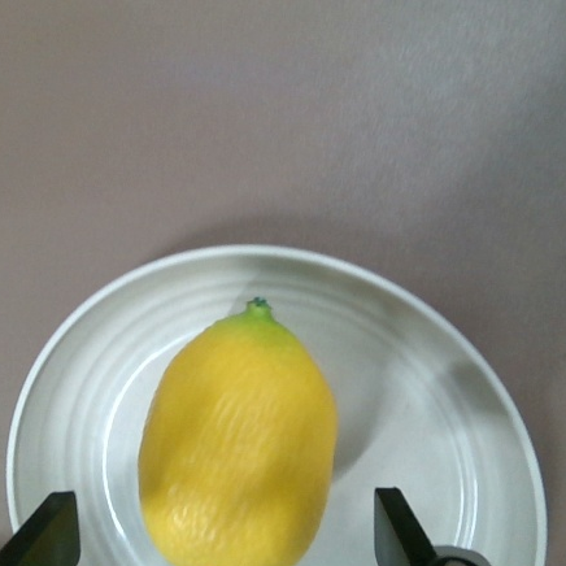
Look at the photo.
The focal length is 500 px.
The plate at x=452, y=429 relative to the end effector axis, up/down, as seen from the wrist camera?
0.018 m up
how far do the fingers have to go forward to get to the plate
0.012 m
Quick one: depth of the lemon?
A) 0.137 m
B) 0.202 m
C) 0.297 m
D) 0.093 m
A) 0.137 m
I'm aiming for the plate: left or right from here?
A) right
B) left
A) right
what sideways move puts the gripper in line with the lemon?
0.005 m right
